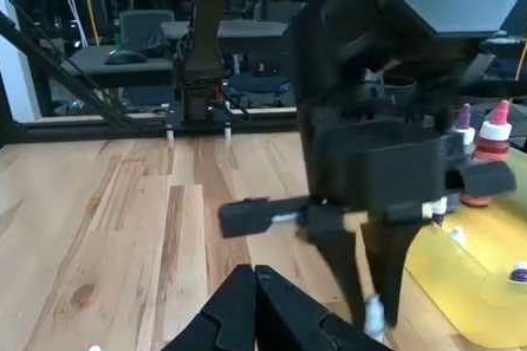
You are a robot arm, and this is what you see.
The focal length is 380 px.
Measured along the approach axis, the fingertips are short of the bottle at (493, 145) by 324 millimetres.
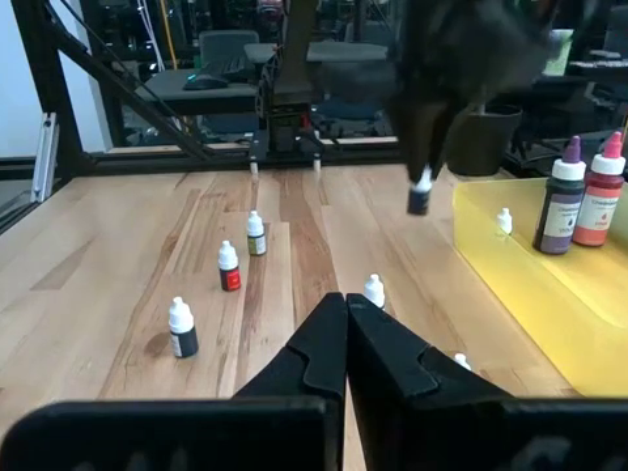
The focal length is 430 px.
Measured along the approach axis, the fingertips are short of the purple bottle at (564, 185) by 315 millimetres.
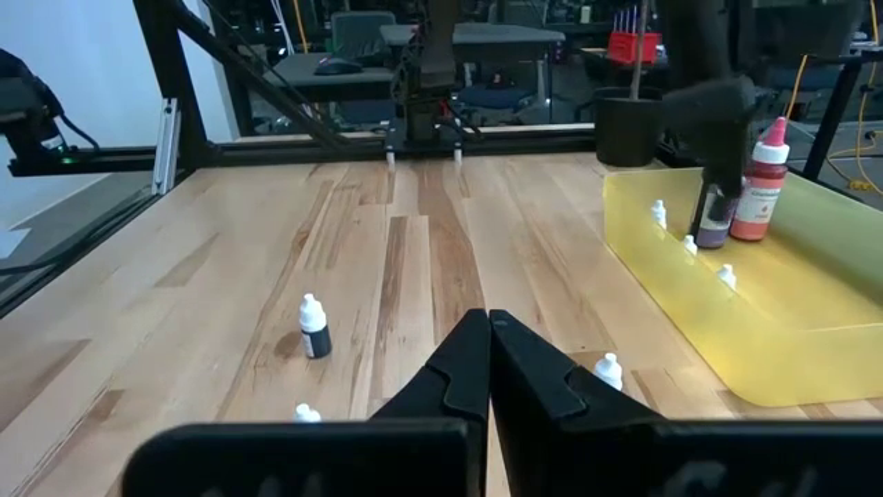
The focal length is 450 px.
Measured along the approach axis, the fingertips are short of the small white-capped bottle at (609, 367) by 117 millimetres.
